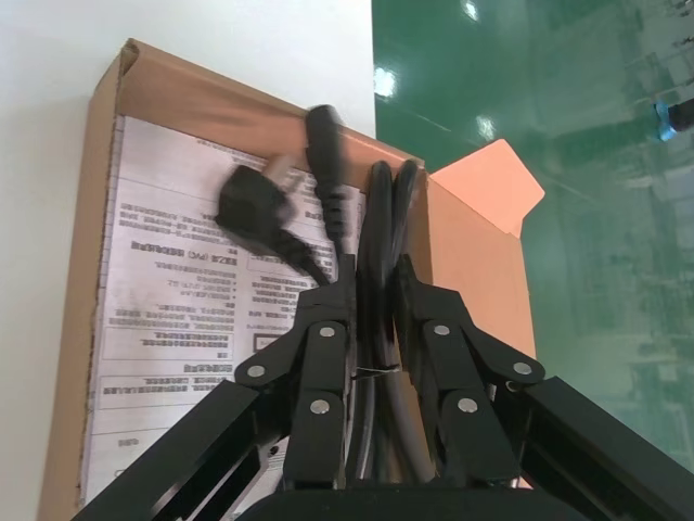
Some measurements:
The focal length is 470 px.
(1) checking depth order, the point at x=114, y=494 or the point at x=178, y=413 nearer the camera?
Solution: point at x=114, y=494
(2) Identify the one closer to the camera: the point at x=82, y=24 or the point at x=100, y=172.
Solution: point at x=100, y=172
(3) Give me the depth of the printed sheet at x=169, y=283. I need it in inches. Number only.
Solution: 8.8
